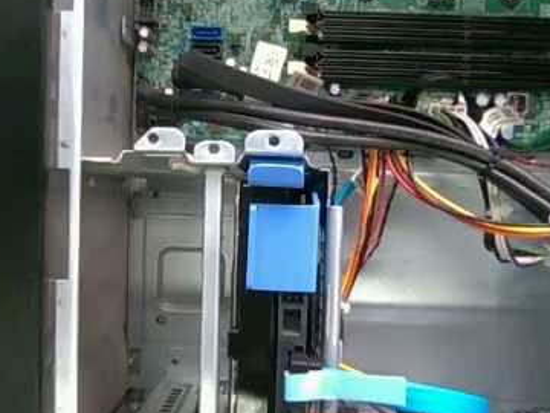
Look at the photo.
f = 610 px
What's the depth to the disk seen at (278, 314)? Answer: Roughly 18.6 cm.
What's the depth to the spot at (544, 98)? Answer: Roughly 32.2 cm.
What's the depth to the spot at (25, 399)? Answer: Roughly 16.6 cm.
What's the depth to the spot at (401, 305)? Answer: Roughly 33.9 cm.
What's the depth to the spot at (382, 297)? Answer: Roughly 33.9 cm.
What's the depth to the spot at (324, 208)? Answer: Roughly 19.2 cm.
